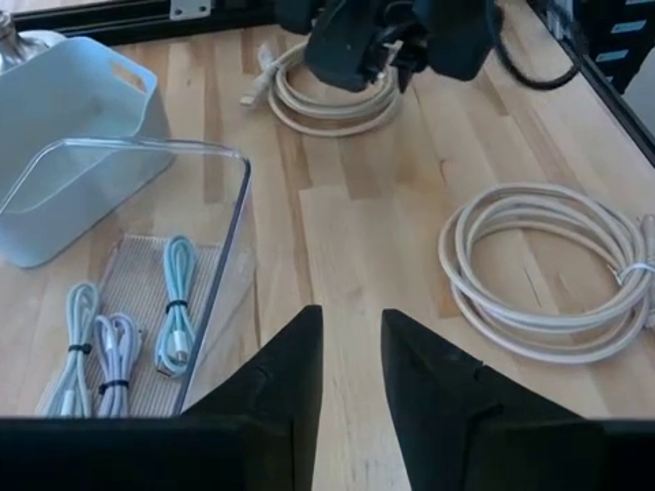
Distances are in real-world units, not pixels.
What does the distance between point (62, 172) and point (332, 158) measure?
10.47 inches

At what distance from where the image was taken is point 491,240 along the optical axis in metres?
0.371

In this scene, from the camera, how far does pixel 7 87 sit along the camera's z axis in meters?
0.402

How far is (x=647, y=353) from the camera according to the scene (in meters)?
0.317

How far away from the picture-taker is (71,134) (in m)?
0.457

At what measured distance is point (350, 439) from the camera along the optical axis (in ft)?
0.949

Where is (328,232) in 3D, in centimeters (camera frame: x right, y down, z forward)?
(0.0, -1.1, 37.8)

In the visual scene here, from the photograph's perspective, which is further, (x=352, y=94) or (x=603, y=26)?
(x=603, y=26)

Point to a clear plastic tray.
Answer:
(229,205)

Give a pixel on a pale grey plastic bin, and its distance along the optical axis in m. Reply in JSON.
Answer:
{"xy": [37, 137], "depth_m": 0.436}

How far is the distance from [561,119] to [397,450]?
1.178ft

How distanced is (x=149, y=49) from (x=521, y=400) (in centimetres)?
59.6

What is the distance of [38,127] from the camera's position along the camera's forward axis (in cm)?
43.3

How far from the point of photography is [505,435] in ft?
0.168

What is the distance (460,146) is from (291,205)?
17.4 cm

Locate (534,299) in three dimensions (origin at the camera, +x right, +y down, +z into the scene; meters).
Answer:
(0.157, 0.041, 0.341)

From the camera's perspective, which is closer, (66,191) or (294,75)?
(66,191)

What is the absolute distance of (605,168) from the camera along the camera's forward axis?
0.410m

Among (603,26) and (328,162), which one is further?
(603,26)
